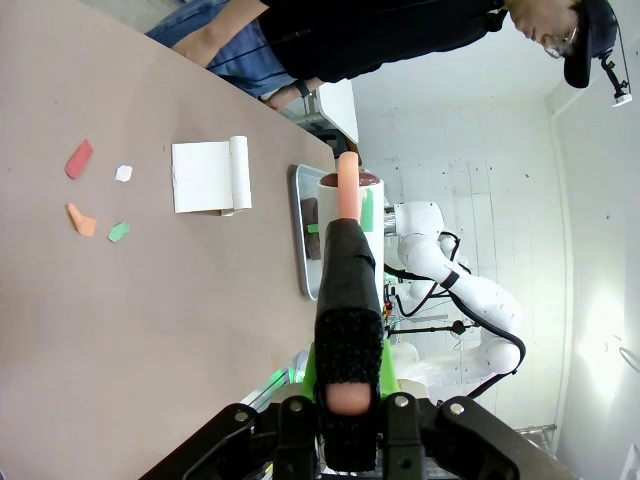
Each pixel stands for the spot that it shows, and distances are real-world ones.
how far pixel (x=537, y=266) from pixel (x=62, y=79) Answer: Around 392.1 cm, point to point.
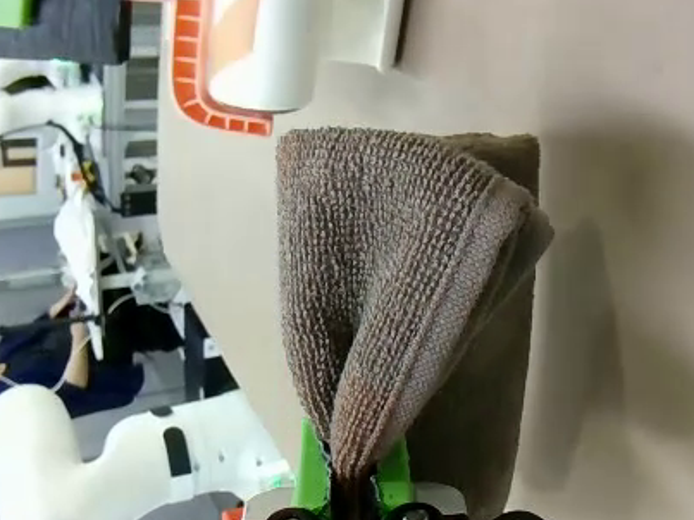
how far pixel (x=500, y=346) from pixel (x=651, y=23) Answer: Around 11.8 cm, point to point.
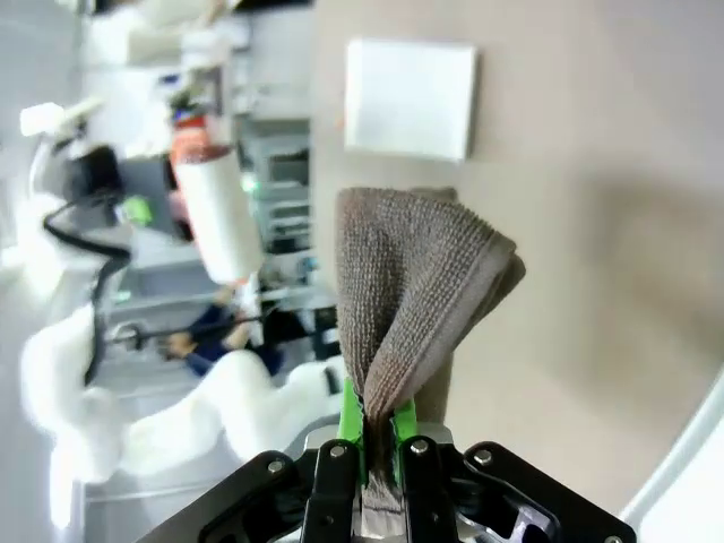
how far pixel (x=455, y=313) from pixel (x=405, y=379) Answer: Around 2.4 cm, point to point.
